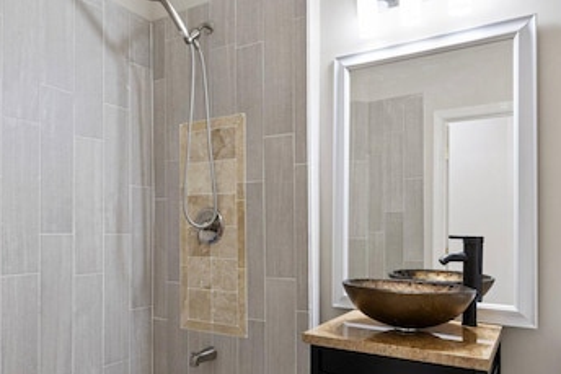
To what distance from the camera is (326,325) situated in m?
1.45

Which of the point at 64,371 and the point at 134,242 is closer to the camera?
the point at 64,371

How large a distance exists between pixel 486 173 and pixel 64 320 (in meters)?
1.79

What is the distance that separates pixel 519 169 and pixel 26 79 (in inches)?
73.8

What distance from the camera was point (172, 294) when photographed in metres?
2.25

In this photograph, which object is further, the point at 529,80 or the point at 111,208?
the point at 111,208

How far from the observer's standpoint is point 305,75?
6.33 feet

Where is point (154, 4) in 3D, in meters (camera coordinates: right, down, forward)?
(-0.66, -0.94, 2.48)

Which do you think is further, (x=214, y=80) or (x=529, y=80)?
(x=214, y=80)

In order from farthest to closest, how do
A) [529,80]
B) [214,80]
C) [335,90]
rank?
1. [214,80]
2. [335,90]
3. [529,80]

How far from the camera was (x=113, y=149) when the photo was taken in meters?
2.20

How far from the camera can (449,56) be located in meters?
1.64

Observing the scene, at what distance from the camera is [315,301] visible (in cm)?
183

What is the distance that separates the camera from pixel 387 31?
5.86ft

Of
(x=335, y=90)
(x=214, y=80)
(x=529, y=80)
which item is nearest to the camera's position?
(x=529, y=80)

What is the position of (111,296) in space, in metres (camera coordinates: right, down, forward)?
(-0.80, 0.53, 2.11)

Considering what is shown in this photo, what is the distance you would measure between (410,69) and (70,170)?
147 cm

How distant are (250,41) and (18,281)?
140 centimetres

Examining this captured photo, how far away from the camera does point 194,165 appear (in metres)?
2.23

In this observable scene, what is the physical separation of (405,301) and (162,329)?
4.77 feet

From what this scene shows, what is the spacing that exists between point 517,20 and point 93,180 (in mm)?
1804

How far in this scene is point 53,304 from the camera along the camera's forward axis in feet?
6.15

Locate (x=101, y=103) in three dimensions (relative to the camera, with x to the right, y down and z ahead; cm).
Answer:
(-83, -38, 216)
